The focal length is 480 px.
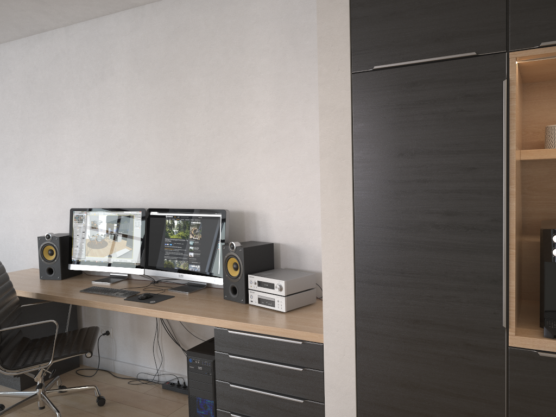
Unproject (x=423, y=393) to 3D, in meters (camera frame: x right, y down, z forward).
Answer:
(0.60, 0.76, 1.98)

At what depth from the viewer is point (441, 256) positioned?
1911 millimetres

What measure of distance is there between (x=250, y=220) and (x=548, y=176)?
5.44ft

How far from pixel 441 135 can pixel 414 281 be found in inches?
23.5

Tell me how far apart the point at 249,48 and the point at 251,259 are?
1295mm

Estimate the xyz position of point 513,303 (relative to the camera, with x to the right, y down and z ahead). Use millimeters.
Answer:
(880, 353, 1796)

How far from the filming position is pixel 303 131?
2.83 m

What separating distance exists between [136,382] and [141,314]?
107 centimetres

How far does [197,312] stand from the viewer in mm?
2613

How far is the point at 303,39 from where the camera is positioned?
2.79 meters

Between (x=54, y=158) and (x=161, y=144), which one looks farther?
(x=54, y=158)

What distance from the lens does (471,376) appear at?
1885mm

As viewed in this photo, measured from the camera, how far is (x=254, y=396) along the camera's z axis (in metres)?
2.40

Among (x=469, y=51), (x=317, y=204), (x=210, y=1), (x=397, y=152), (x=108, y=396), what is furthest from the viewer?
(x=108, y=396)

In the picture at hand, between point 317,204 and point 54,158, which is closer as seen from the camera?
point 317,204

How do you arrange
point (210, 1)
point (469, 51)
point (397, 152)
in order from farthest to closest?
point (210, 1)
point (397, 152)
point (469, 51)

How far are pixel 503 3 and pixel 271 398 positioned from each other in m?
1.97

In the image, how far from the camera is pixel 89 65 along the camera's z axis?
367 centimetres

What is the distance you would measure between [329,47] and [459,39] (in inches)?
20.9

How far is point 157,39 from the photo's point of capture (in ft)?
10.9

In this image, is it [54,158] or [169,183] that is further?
[54,158]

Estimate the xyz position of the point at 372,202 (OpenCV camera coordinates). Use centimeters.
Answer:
(40, -3, 204)

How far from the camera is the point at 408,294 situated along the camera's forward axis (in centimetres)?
199
